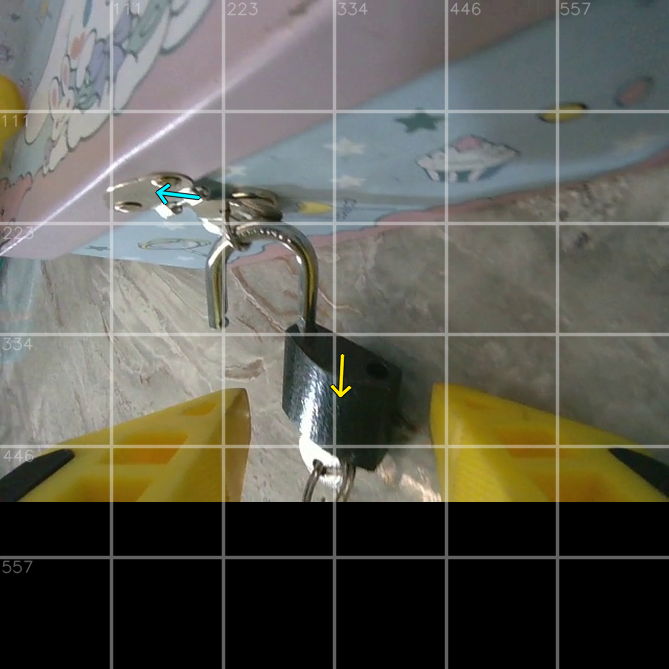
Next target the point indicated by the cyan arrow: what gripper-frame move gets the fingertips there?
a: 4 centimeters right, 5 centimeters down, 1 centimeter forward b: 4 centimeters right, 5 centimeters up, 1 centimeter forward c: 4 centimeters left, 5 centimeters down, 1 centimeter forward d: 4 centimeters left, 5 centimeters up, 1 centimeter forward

d

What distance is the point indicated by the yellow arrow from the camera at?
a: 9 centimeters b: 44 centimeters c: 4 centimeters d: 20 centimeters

a

